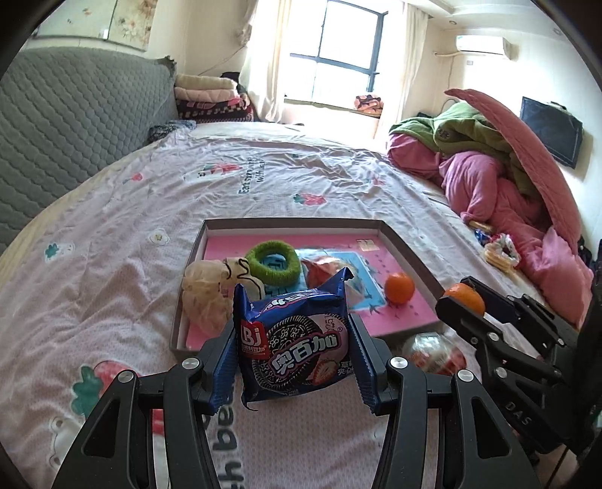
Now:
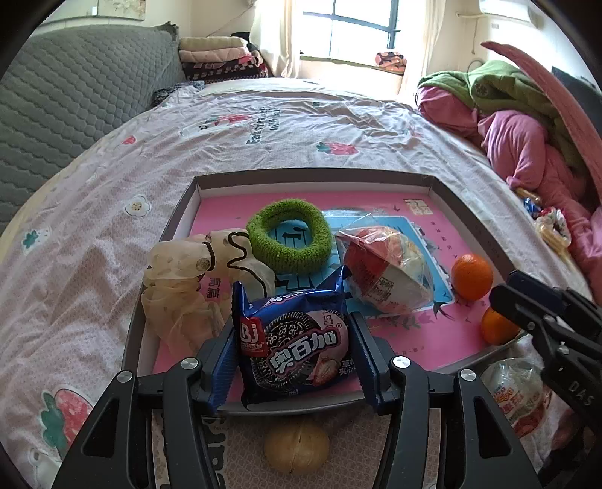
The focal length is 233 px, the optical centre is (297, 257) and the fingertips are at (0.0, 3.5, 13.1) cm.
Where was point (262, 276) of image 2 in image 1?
[259, 284]
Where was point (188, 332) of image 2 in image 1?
[212, 318]
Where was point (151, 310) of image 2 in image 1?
[188, 303]
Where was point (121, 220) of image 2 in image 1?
[147, 247]
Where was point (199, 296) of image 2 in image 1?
[219, 295]
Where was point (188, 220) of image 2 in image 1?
[201, 251]
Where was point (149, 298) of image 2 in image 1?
[186, 296]
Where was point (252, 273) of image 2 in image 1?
[253, 281]
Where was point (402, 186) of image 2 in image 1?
[357, 229]
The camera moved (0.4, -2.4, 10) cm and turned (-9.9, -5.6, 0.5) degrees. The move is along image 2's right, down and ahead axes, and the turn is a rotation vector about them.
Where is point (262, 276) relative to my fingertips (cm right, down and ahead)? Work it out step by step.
In image 1: (259, 284)
Lens distortion: small
Corrected for the turn = (259, 284) rotated by (9.9, 5.6, -0.5) degrees = (282, 244)
Disparity in y = 244 - 276 = -32 px
Pixels from centre = 244 - 257 = -13 px
Depth = (focal length * move down - pixels from centre * move ahead) / disparity = (233 * (-2.4) - (-13) * 10) / (-32) = (-559.2 - (-130)) / (-32) = -429.2 / (-32) = 13.4 cm
Right of the camera = (x - centre x) * depth / focal length = (262 - 297) * 13.4 / 233 = -2.0 cm
Down from the camera = (y - centre y) * depth / focal length = (276 - 257) * 13.4 / 233 = 1.1 cm
Offset = (right, down, depth) - fingertips = (-2.0, 1.1, 13.4) - (0.0, 3.5, 13.1) = (-2.0, -2.4, 0.3) cm
Would closing now pinch that exact spot? no
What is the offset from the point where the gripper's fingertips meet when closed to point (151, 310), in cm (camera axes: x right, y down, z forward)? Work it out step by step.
In image 1: (188, 303)
Lens distortion: too large to triangulate
Depth ~ 11.7 cm
Right of the camera ~ -8.7 cm
Down from the camera ~ 3.1 cm
Offset = (right, down, depth) - fingertips = (-8.7, 3.1, 11.7) - (0.0, 3.5, 13.1) = (-8.7, -0.4, -1.4) cm
Would closing now pinch that exact spot? no
